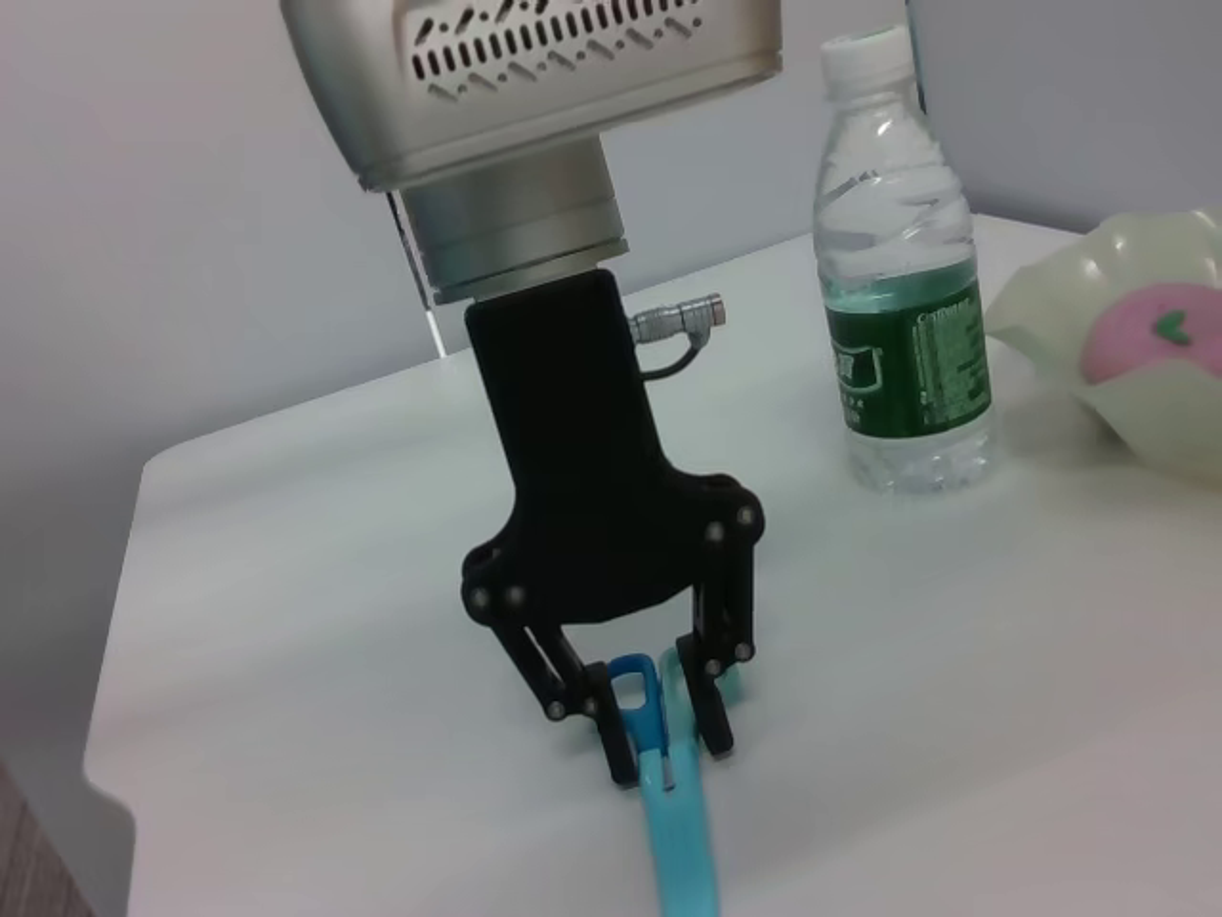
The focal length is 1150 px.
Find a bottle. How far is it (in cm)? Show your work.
Position in the image: (892, 218)
Opposite edges: (820, 270), (973, 252)
Apparent size = sqrt((973 - 820)^2 + (270 - 252)^2) = 154 px
Real size ≈ 5.7 cm
Distance from the camera = focal length * real size / apparent size = 1150 * 5.7 / 154 = 42.6 cm
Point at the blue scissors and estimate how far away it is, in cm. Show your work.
Position in the image: (663, 725)
Opposite edges: (643, 792), (699, 780)
Apparent size = sqrt((699 - 643)^2 + (792 - 780)^2) = 57 px
Real size ≈ 1.7 cm
Distance from the camera = focal length * real size / apparent size = 1150 * 1.7 / 57 = 34.3 cm
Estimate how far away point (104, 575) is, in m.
0.815
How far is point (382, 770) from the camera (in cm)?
38.9
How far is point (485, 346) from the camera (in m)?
0.294
